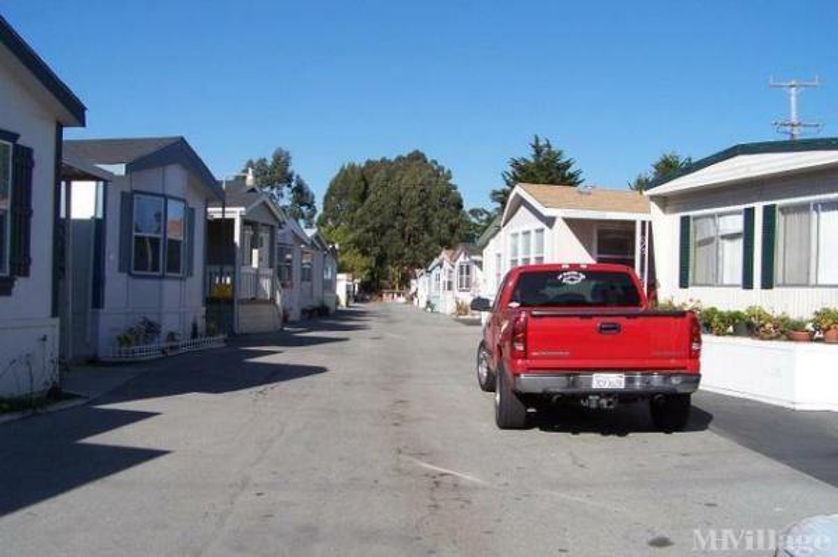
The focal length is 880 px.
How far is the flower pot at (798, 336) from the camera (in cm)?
1246.1
